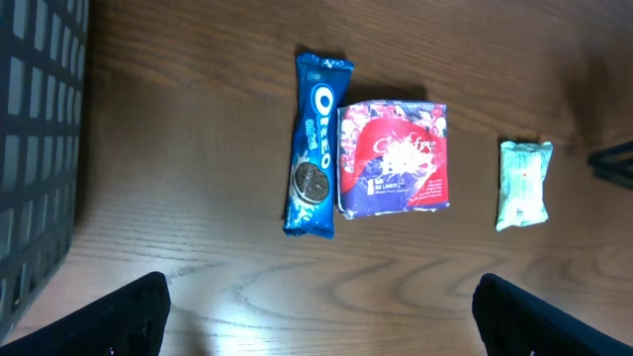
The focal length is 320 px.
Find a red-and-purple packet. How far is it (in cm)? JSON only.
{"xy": [392, 132], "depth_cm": 33.7}
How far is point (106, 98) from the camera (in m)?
0.298
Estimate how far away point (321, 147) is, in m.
0.338
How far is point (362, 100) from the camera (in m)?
0.384
